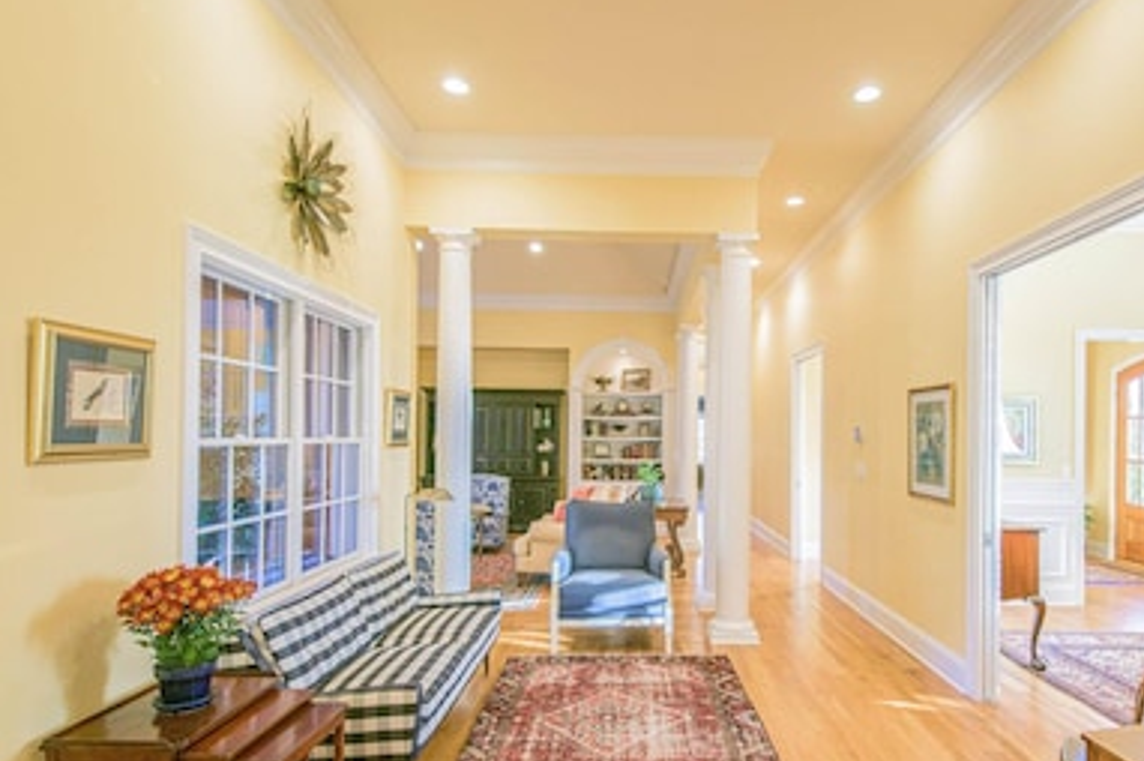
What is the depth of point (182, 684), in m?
2.10
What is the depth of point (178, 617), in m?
2.07
